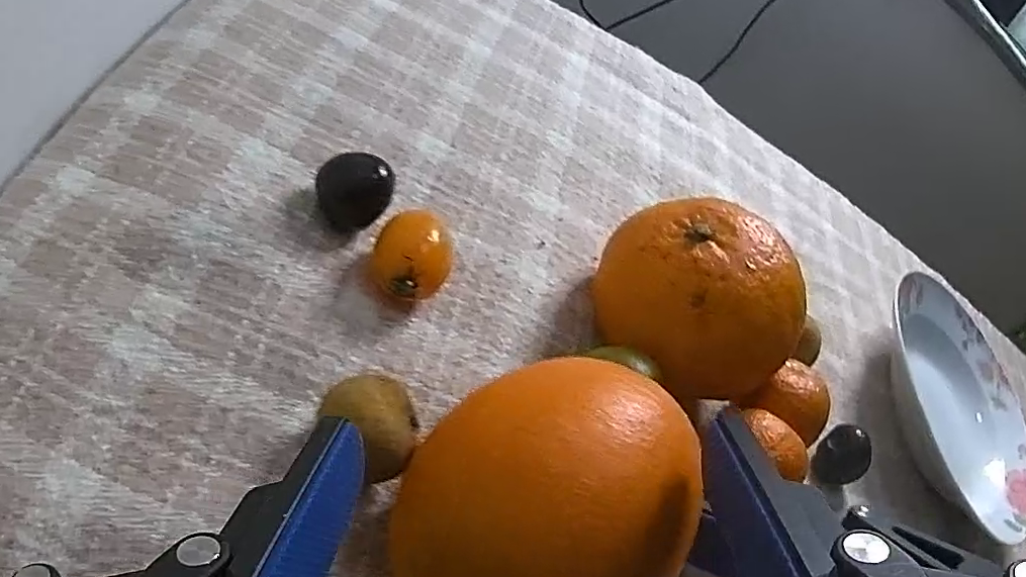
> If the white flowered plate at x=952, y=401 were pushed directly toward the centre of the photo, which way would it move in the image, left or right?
Left
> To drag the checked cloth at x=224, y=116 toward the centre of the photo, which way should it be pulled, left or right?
Right
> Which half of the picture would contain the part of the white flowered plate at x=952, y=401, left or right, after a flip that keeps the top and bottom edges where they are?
Left
